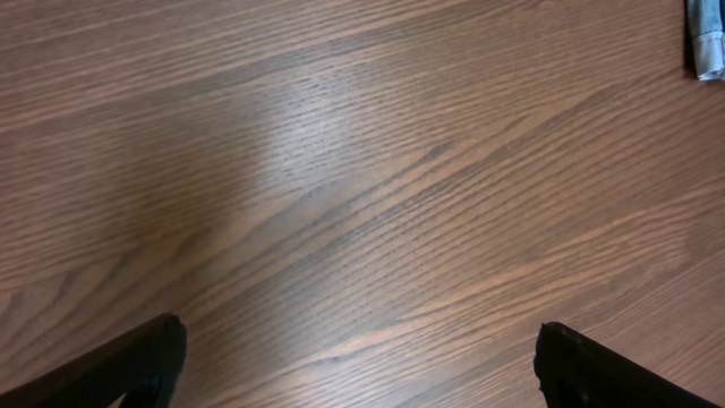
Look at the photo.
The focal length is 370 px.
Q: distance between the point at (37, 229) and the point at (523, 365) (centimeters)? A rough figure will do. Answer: 39
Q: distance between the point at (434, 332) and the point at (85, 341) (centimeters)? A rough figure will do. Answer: 25
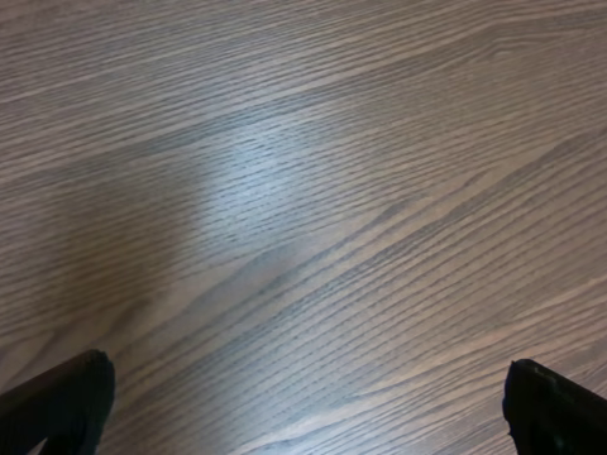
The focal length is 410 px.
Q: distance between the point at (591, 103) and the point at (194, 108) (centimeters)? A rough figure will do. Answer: 32
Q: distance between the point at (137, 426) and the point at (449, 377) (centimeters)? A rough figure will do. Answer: 22
